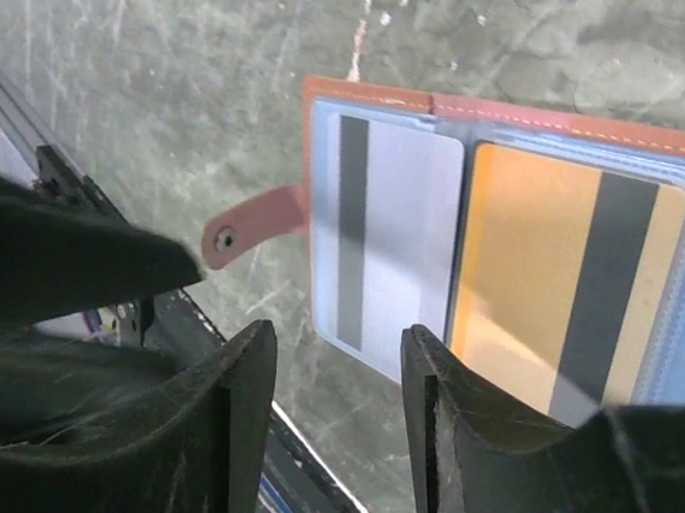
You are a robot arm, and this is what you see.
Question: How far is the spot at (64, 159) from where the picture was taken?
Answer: 46.2 cm

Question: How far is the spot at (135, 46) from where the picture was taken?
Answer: 31.1 cm

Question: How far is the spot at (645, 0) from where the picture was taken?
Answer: 11.8 cm

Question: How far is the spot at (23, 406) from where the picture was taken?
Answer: 12.6 cm

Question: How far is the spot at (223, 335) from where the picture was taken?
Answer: 32.0 cm

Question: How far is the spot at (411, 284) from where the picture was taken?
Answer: 18.1 cm

